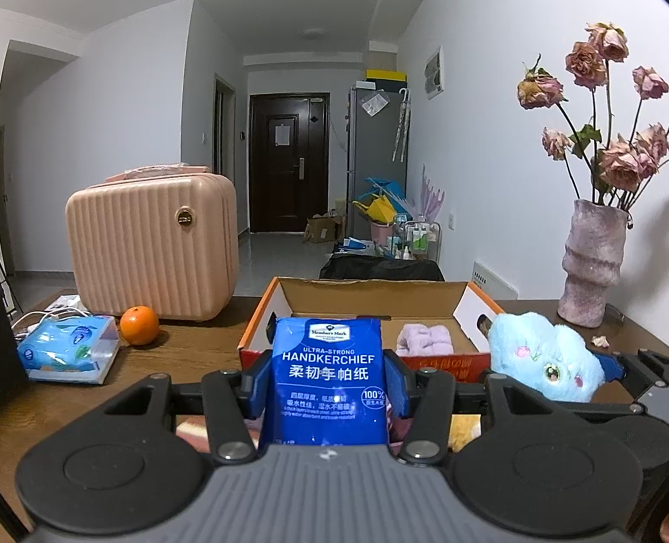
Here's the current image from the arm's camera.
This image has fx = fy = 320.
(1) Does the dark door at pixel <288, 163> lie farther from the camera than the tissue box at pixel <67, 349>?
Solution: yes
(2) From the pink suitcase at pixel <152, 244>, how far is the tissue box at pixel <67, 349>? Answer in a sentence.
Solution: The distance is about 20.9 centimetres.
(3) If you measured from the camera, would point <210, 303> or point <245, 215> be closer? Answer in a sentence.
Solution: Point <210, 303> is nearer the lens.
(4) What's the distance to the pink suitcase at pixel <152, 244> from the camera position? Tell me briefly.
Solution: Estimated at 43.7 centimetres.
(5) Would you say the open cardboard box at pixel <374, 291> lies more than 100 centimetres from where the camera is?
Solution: no
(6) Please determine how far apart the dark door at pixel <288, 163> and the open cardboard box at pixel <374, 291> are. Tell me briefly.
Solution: 438.4 centimetres
